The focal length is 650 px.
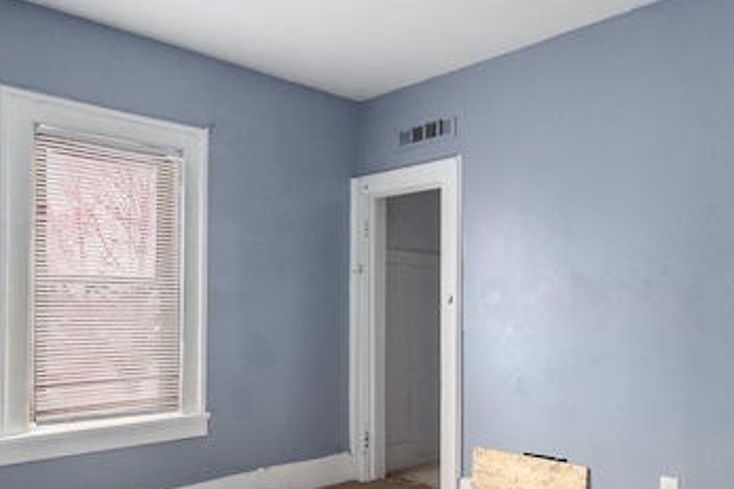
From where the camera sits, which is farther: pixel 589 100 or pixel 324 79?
pixel 324 79

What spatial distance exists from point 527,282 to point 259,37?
2.06m

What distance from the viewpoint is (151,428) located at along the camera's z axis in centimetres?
353

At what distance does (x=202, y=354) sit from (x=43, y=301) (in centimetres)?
96

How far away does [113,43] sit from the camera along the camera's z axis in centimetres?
366

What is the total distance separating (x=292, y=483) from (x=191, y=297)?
4.71ft

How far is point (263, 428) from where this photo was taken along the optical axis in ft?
13.5

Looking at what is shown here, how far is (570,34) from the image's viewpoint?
149 inches

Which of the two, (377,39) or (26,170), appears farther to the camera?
(377,39)

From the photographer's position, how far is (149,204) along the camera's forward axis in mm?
3717

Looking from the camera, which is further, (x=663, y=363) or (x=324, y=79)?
(x=324, y=79)

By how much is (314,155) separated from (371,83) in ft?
2.01

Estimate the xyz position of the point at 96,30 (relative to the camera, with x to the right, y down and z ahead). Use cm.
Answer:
(-144, -111, 360)

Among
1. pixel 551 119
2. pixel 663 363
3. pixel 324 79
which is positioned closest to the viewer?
pixel 663 363

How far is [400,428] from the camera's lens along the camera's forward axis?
512cm

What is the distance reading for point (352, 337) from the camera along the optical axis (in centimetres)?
470

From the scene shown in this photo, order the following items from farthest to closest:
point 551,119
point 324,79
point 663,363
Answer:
point 324,79 > point 551,119 > point 663,363

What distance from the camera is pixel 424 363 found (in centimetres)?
538

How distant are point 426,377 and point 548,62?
8.76 feet

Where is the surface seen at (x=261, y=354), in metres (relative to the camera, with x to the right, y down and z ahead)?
(-0.69, 0.72, 4.16)

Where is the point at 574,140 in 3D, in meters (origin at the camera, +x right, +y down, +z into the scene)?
(1.13, -0.55, 3.69)

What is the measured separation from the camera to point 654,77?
3406 millimetres

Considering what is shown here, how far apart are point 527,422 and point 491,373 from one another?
0.36m
